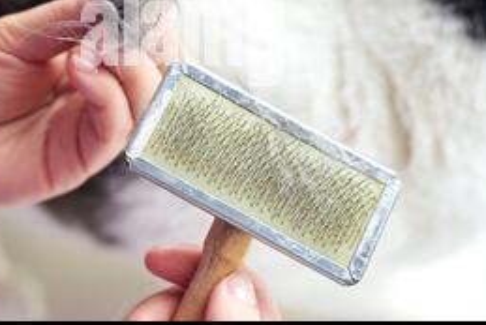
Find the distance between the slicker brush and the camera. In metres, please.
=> 0.531
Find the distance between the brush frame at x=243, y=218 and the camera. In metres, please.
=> 0.524
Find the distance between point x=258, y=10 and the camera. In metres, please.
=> 0.676
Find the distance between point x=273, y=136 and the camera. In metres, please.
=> 0.535
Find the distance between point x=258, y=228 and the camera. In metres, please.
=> 0.524
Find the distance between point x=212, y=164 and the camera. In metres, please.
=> 0.526
